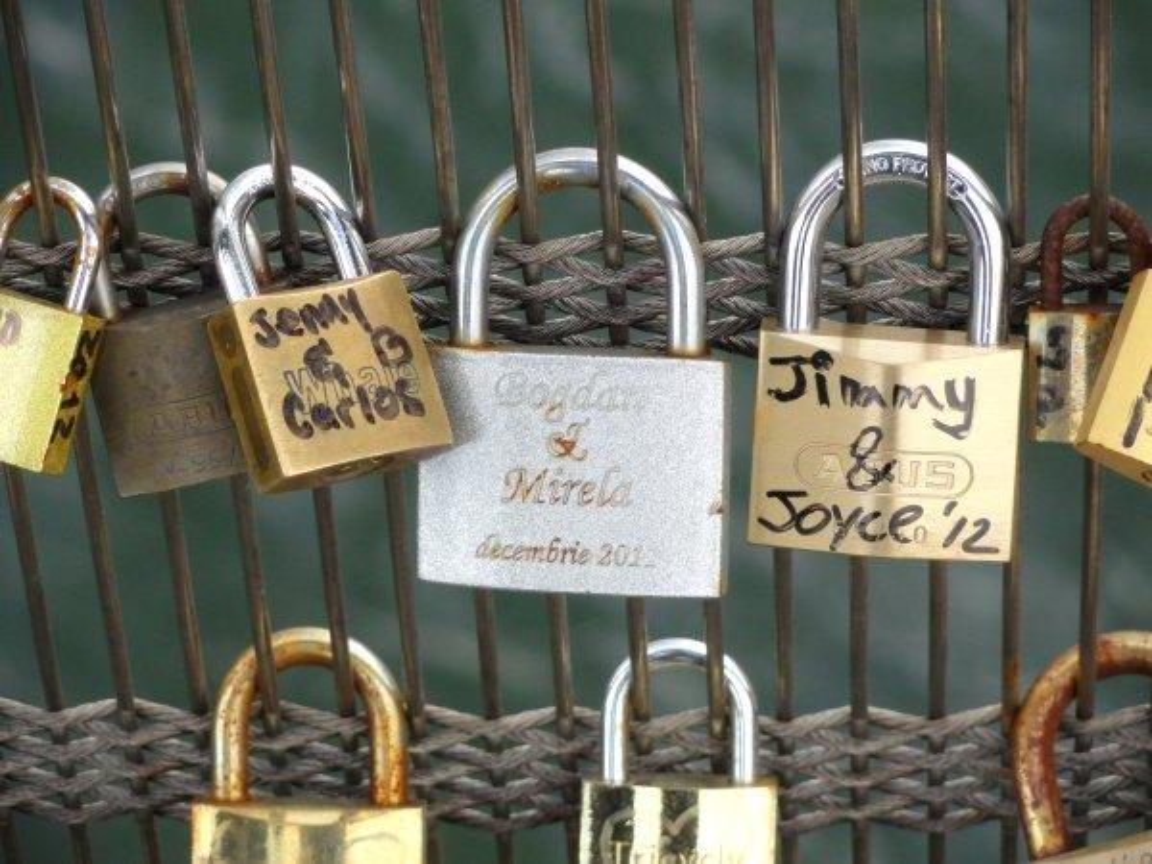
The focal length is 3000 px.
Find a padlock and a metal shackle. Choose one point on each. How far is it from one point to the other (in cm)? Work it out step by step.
Padlock: at (580, 432), depth ≈ 58.4 cm
Metal shackle: at (584, 175), depth ≈ 59.3 cm
Gap across the image ≈ 5.1 cm
Depth gap = 59.3 − 58.4 = 0.9 cm
Straight-line distance = √(gap across the image² + depth gap²) = √(5.1² + 0.9²) = 5.2 cm
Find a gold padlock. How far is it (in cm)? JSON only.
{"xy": [888, 398], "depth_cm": 57.3}
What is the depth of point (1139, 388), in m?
0.556
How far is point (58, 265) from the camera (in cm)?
60.6
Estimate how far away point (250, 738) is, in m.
0.632
